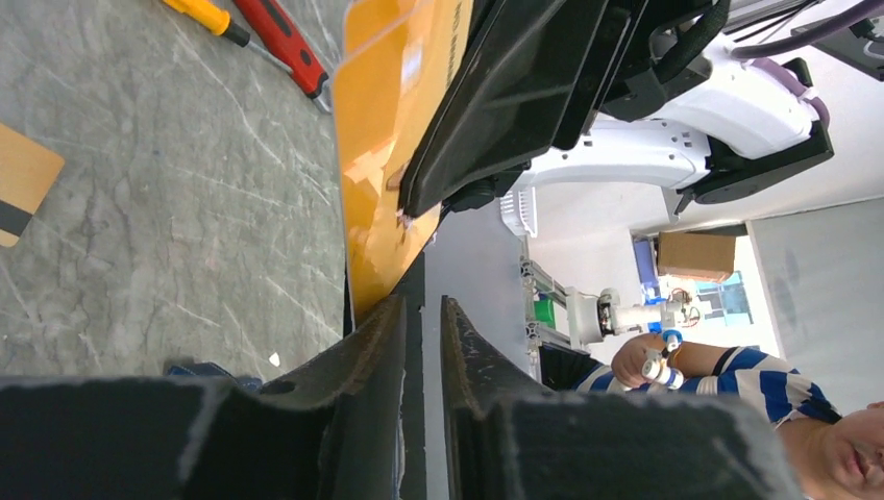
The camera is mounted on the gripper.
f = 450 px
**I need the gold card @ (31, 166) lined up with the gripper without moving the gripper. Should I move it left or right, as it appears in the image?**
right

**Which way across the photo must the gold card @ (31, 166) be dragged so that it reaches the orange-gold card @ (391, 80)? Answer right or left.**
right

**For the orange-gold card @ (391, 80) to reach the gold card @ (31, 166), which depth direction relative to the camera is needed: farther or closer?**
farther

